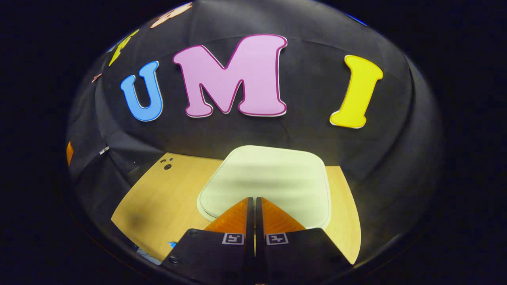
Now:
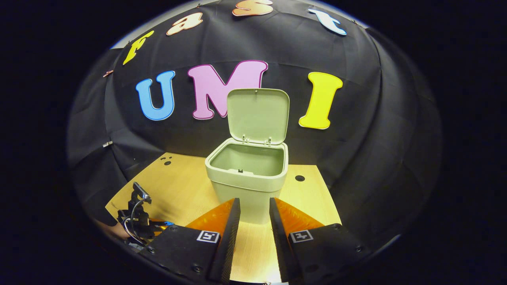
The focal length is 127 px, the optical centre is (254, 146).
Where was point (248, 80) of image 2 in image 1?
[259, 60]
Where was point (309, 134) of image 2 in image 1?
[337, 134]
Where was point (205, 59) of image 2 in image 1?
[195, 39]
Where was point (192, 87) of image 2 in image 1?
[180, 77]
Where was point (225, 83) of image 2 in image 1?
[224, 66]
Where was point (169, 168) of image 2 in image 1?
[170, 172]
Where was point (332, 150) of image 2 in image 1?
[361, 152]
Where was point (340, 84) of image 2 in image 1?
[381, 75]
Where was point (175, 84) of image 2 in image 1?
[160, 76]
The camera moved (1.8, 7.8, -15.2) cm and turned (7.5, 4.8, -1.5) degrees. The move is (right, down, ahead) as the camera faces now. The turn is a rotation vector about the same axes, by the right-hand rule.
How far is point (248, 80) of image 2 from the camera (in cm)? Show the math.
Same point in image 1: (259, 60)
Lens distortion: too large to triangulate
Depth ≈ 44.5 cm
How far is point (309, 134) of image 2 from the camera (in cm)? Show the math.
Same point in image 1: (337, 134)
Lens distortion: too large to triangulate
Depth ≈ 57.1 cm
